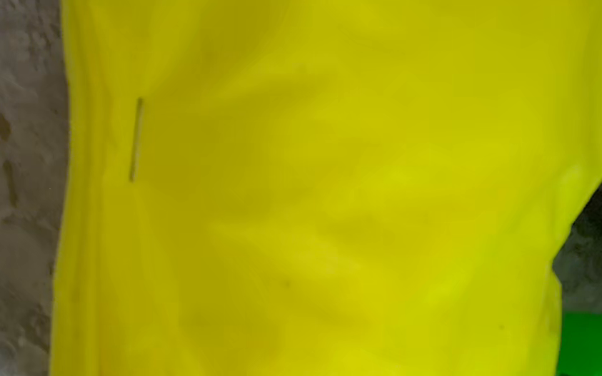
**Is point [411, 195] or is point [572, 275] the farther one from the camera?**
point [572, 275]

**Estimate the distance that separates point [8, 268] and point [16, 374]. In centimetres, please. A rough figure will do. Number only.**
3

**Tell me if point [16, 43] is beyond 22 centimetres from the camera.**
no

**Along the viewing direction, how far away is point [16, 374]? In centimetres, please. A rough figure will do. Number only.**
11

